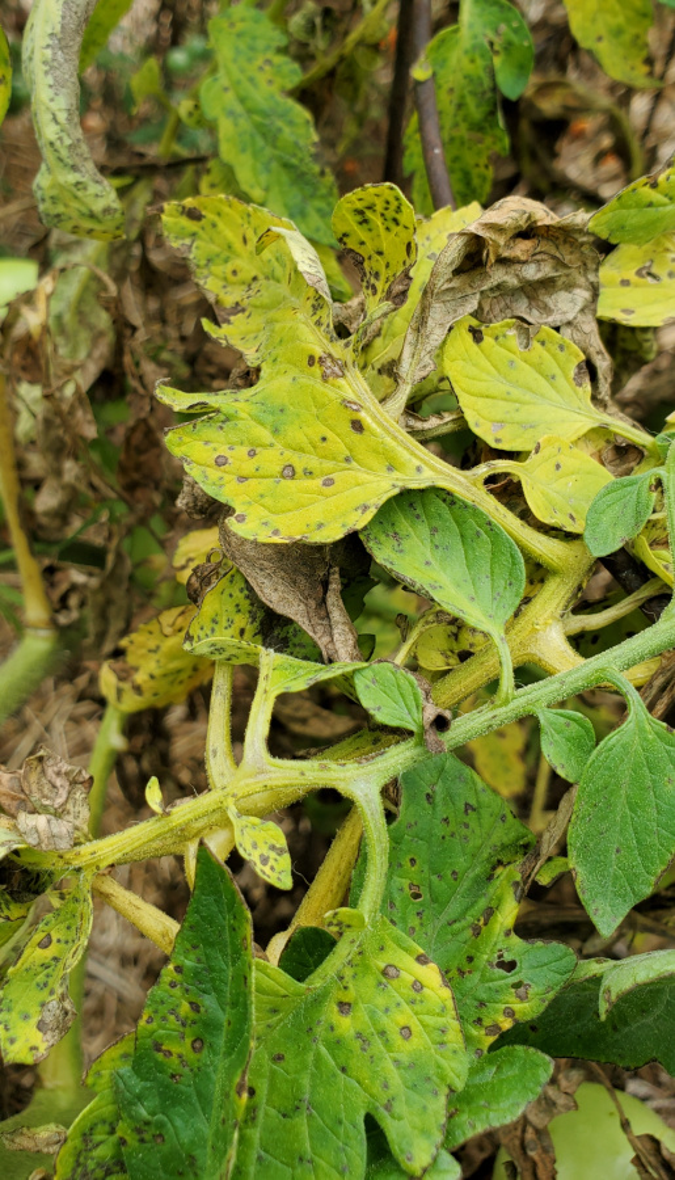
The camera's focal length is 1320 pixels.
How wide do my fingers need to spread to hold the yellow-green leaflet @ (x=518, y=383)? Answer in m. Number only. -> 0.030
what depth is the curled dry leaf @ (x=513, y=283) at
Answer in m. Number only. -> 0.312
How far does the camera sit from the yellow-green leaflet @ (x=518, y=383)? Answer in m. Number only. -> 0.310
